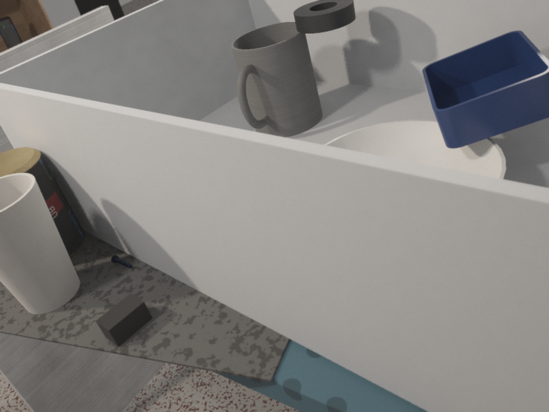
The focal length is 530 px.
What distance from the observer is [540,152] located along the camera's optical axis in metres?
0.499

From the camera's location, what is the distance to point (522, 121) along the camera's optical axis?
1.436 ft

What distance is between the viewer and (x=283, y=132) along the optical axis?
652mm

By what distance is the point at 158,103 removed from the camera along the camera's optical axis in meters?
0.711

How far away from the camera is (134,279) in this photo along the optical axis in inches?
19.58

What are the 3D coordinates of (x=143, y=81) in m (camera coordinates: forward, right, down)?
(0.688, -0.169, -0.160)

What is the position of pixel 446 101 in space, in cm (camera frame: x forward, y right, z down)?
(53.5, 17.2, -10.5)

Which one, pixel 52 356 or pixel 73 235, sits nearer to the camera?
pixel 73 235

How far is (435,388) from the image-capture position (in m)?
0.299

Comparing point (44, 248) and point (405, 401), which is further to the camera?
point (44, 248)

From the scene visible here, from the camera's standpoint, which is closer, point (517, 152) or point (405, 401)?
point (405, 401)

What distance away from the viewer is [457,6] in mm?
578

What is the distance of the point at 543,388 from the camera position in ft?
0.785

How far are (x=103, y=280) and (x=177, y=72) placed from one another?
0.331m

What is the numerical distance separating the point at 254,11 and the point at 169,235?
1.548 feet

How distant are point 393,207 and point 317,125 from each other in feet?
1.425

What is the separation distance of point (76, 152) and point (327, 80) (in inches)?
16.12
